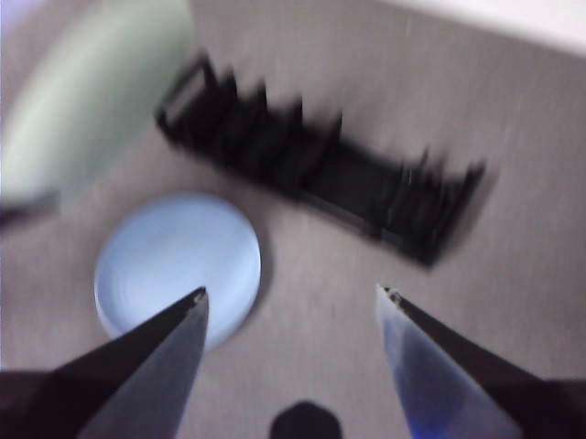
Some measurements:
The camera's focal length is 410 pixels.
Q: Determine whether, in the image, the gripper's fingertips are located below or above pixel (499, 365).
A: In the image, the gripper's fingertips are above pixel (499, 365).
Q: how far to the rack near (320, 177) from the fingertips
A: The gap between the jaw tips and the rack near (320, 177) is about 42.1 centimeters.
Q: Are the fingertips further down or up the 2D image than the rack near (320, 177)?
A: In the 2D image, the fingertips appear further down.
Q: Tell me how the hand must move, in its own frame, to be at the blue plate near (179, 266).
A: Measured from the fingertips in the gripper frame, the blue plate near (179, 266) lies 15.1 centimeters left, 17.1 centimeters down and 34.5 centimeters forward.
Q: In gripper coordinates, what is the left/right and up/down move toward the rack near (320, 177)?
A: In the tool frame, pointing the fingers straight at the rack near (320, 177) calls for a shift of 2.7 centimeters right and 7.5 centimeters down.
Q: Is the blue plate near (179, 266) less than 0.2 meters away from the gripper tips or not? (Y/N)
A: N.
